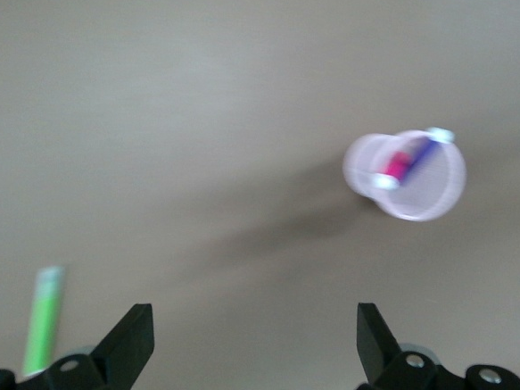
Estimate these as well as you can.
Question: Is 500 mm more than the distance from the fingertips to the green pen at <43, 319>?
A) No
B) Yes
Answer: B

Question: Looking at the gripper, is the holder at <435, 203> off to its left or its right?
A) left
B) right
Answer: B

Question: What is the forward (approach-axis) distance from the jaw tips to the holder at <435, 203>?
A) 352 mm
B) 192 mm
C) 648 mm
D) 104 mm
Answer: B

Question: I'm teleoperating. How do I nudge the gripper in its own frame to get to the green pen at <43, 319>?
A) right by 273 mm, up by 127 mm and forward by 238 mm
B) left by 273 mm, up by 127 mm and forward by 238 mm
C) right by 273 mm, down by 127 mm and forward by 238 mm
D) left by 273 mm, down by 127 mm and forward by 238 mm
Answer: D

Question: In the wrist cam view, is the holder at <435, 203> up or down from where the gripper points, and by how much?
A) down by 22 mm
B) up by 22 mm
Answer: B

